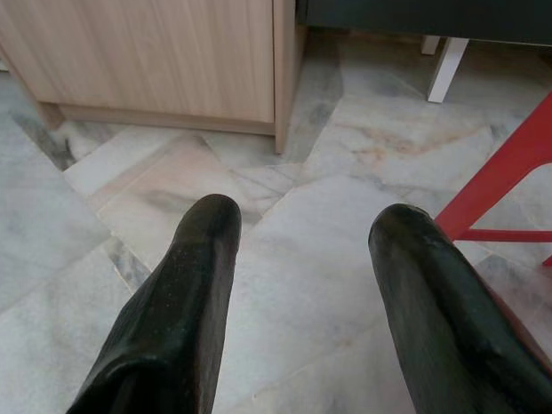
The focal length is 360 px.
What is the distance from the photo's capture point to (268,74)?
682 mm

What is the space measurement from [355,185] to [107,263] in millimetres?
527

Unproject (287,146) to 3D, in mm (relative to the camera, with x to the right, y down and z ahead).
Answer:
(28, -145, 873)

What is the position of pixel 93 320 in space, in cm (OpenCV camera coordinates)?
(-31.1, 19.4, 62.1)

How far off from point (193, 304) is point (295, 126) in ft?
2.901

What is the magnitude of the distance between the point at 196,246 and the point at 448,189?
2.683 ft

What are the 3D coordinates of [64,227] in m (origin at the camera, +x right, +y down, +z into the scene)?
(-0.427, 0.042, 0.734)

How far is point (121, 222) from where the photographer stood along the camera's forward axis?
29.10 inches

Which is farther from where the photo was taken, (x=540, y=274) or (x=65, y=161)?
(x=65, y=161)

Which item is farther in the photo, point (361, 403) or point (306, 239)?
point (306, 239)

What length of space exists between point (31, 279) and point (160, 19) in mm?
523

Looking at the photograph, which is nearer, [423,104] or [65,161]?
[65,161]

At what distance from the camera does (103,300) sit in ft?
2.103

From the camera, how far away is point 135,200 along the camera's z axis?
2.534 ft

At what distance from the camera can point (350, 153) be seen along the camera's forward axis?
858 mm

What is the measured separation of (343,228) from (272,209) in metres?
0.151

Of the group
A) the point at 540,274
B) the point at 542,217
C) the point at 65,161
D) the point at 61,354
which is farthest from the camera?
the point at 65,161

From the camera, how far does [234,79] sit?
70.3 cm

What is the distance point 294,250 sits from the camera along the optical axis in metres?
0.695

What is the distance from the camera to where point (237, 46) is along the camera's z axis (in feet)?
2.121

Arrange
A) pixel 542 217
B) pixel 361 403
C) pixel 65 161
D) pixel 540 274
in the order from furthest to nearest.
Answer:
pixel 65 161 > pixel 542 217 > pixel 540 274 > pixel 361 403

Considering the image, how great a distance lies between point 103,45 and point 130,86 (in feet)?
0.301

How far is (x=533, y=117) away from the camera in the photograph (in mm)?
328
